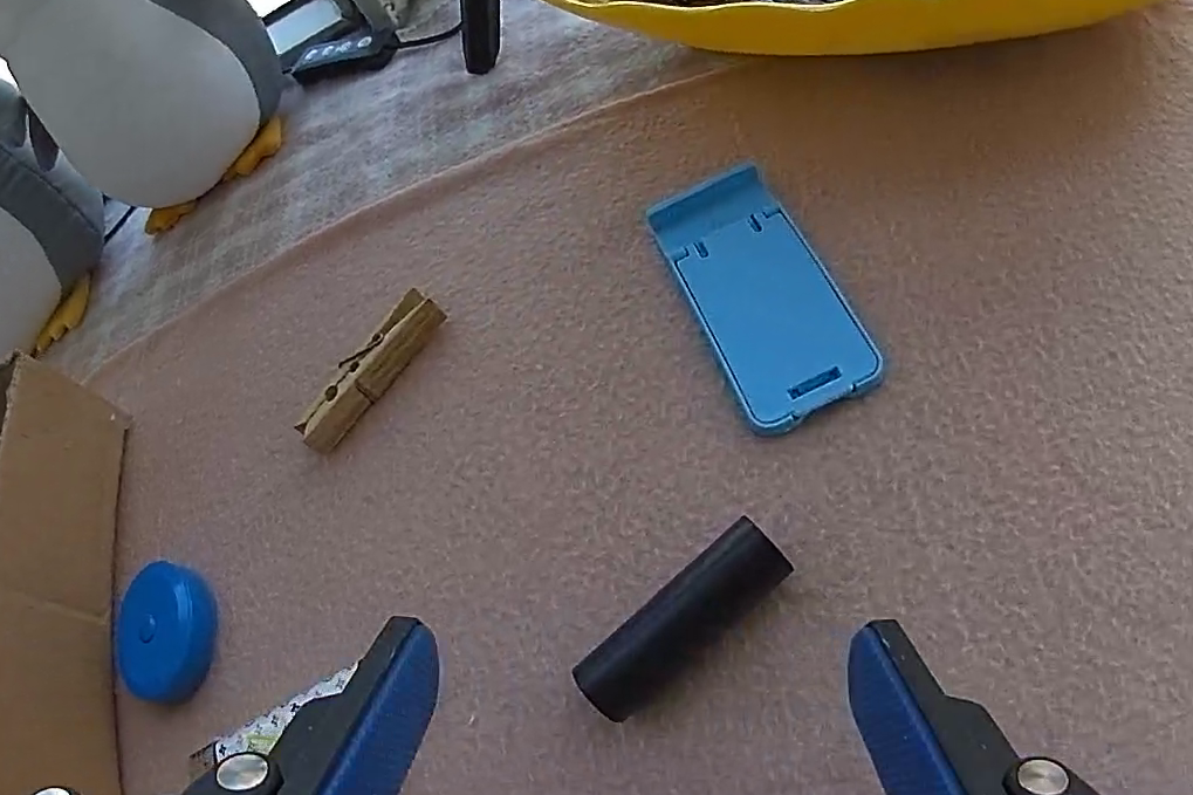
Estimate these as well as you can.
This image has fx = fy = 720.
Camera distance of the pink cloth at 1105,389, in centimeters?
~15.0 centimeters
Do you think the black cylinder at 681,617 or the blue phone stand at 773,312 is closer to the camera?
The black cylinder
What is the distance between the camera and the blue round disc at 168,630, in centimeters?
~19.6 centimeters
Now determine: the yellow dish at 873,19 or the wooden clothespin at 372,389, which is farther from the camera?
The wooden clothespin
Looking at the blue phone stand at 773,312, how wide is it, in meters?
~0.037 meters
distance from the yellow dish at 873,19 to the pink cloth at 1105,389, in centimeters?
~11.1 centimeters
